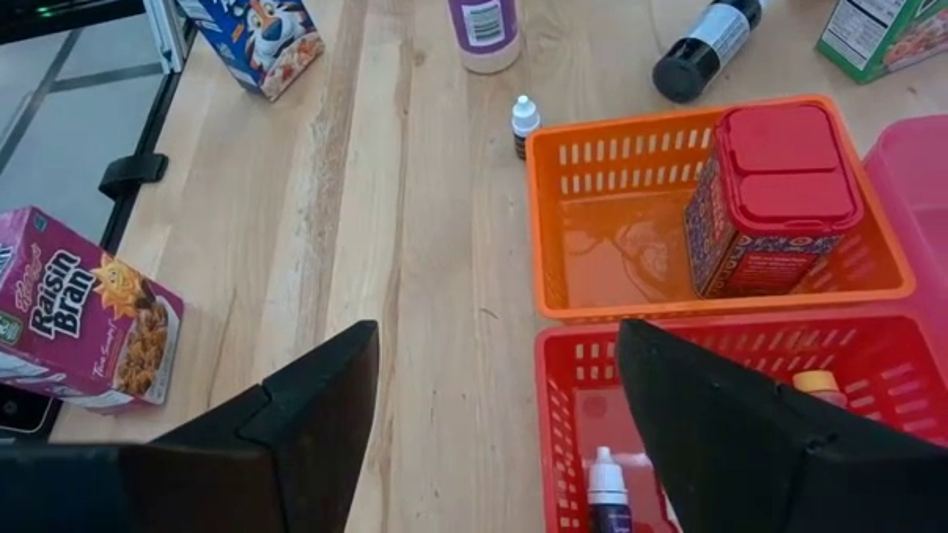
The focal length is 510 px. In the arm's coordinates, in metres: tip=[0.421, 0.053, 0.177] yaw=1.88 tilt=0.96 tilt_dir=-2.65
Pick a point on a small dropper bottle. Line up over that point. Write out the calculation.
Small dropper bottle: at (610, 486)
Where the gripper would land: (548, 451)
Offset right in the picture ≈ 0.024 m
Offset up in the picture ≈ -0.008 m
Picture right, in the arm's axes = (cos(yaw), sin(yaw)) = (cos(1.88), sin(1.88)) = (-0.304, 0.953)
Picture up, in the arm's axes = (-sin(yaw), cos(yaw)) = (-0.953, -0.304)
Move = offset right · picture right + offset up · picture up = 0.024 · (-0.304, 0.953) + (-0.008) · (-0.953, -0.304) = (0.000, 0.025) m
Target = tip + move = (0.421, 0.053) + (0.000, 0.025) = (0.421, 0.078) m
Length of the move = √(0.000² + 0.025²) = 0.025 m
Lined up before moving (within 0.02 m)? 0.025 ≥ 0.02, so no
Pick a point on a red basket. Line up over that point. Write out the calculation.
Red basket: at (571, 392)
Where the gripper would land: (548, 451)
Offset right in the picture ≈ 0.012 m
Offset up in the picture ≈ 0.039 m
Picture right, in the arm's axes = (cos(yaw), sin(yaw)) = (cos(1.88), sin(1.88)) = (-0.304, 0.953)
Picture up, in the arm's axes = (-sin(yaw), cos(yaw)) = (-0.953, -0.304)
Move = offset right · picture right + offset up · picture up = 0.012 · (-0.304, 0.953) + 0.039 · (-0.953, -0.304) = (-0.041, 0.000) m
Target = tip + move = (0.421, 0.053) + (-0.041, 0.000) = (0.380, 0.053) m
Length of the move = √((-0.041)² + 0.000²) = 0.041 m
Lined up before moving (within 0.02 m)? 0.041 ≥ 0.02, so no
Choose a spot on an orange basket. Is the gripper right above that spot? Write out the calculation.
Orange basket: at (571, 217)
Where the gripper would land: (548, 451)
Offset right in the picture ≈ 0.025 m
Offset up in the picture ≈ 0.146 m
Picture right, in the arm's axes = (cos(yaw), sin(yaw)) = (cos(1.88), sin(1.88)) = (-0.304, 0.953)
Picture up, in the arm's axes = (-sin(yaw), cos(yaw)) = (-0.953, -0.304)
Move = offset right · picture right + offset up · picture up = 0.025 · (-0.304, 0.953) + 0.146 · (-0.953, -0.304) = (-0.147, -0.021) m
Target = tip + move = (0.421, 0.053) + (-0.147, -0.021) = (0.274, 0.032) m
Length of the move = √((-0.147)² + (-0.021)²) = 0.148 m
Lined up (within 0.02 m)? 0.148 ≥ 0.02, so no
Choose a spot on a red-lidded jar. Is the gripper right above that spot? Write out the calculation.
Red-lidded jar: at (771, 203)
Where the gripper would land: (548, 451)
Offset right in the picture ≈ 0.101 m
Offset up in the picture ≈ 0.084 m
Picture right, in the arm's axes = (cos(yaw), sin(yaw)) = (cos(1.88), sin(1.88)) = (-0.304, 0.953)
Picture up, in the arm's axes = (-sin(yaw), cos(yaw)) = (-0.953, -0.304)
Move = offset right · picture right + offset up · picture up = 0.101 · (-0.304, 0.953) + 0.084 · (-0.953, -0.304) = (-0.111, 0.071) m
Target = tip + move = (0.421, 0.053) + (-0.111, 0.071) = (0.310, 0.124) m
Length of the move = √((-0.111)² + 0.071²) = 0.132 m
Lined up (within 0.02 m)? 0.132 ≥ 0.02, so no
